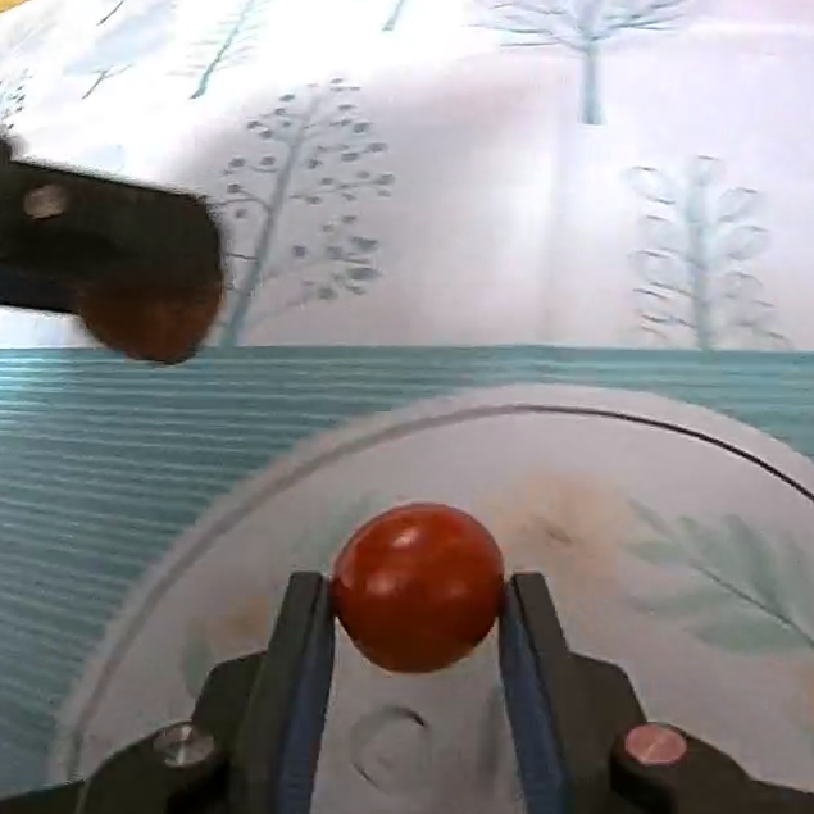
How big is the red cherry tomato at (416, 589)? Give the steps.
Real size ≈ 2.6 cm
Endpoints: (347, 632), (495, 541)
Apparent size = sqrt((495 - 347)^2 + (632 - 541)^2) = 174 px
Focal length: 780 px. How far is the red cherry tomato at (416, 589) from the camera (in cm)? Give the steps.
Depth = focal length * real size / apparent size = 780 * 2.6 / 174 = 11.7 cm
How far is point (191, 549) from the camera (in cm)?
18.3
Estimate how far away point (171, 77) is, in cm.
32.8
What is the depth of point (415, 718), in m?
0.147
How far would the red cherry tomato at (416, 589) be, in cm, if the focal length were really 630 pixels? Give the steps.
Depth = focal length * real size / apparent size = 630 * 2.6 / 174 = 9.4 cm
